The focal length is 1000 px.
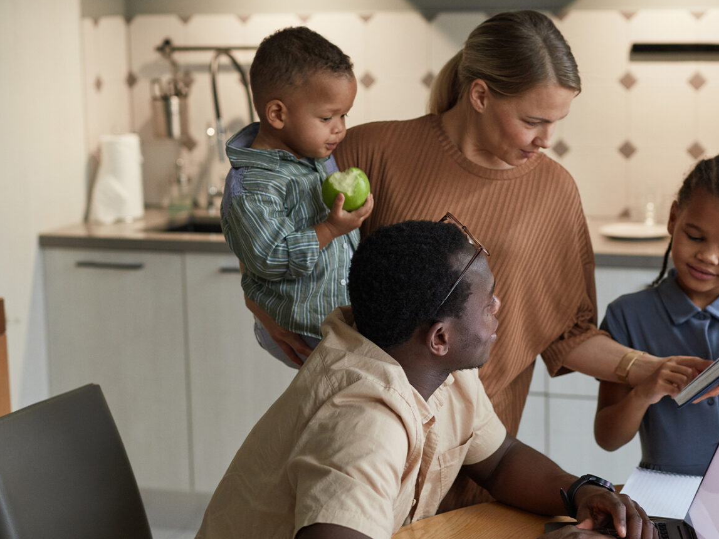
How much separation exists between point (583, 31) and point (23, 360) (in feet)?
6.37

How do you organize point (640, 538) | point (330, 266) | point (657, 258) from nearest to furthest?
1. point (640, 538)
2. point (330, 266)
3. point (657, 258)

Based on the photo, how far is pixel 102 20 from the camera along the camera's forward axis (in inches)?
133

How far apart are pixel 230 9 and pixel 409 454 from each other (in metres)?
2.43

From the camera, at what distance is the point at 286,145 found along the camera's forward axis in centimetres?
169

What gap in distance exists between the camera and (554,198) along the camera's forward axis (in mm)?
1690

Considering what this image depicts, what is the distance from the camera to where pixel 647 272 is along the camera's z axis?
256cm

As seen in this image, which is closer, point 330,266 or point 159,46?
point 330,266

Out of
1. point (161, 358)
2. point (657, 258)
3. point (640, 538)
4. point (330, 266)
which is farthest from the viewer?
point (161, 358)

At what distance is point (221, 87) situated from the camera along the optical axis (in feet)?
11.0

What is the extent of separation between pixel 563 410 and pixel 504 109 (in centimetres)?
139

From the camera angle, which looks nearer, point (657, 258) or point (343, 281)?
point (343, 281)

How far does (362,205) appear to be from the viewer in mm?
1600

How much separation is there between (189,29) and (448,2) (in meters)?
0.88

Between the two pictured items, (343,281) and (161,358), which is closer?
(343,281)

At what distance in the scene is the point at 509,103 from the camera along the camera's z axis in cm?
153

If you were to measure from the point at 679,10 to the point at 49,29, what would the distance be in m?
1.91

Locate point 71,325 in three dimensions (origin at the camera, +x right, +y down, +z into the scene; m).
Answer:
(-0.86, 0.17, 3.09)

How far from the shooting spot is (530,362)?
1.75 meters

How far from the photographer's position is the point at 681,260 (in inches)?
63.7

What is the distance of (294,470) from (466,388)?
1.19ft

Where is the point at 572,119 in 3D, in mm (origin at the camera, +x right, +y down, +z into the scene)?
(658, -465, 3066)

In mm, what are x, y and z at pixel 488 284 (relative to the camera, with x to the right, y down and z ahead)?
(156, 19, 1208)
